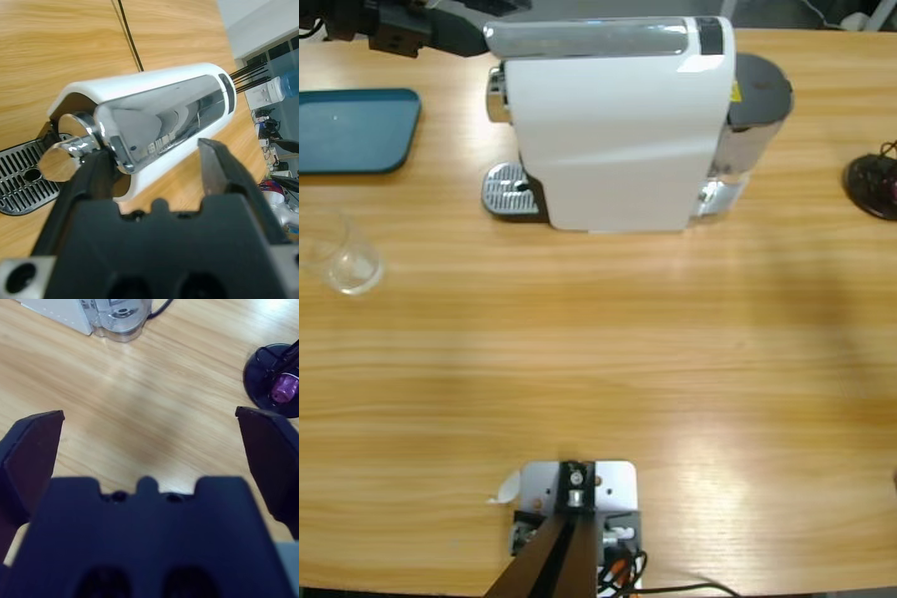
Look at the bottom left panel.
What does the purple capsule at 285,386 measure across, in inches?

1.2 in

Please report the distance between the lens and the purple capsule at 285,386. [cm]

28.5 cm

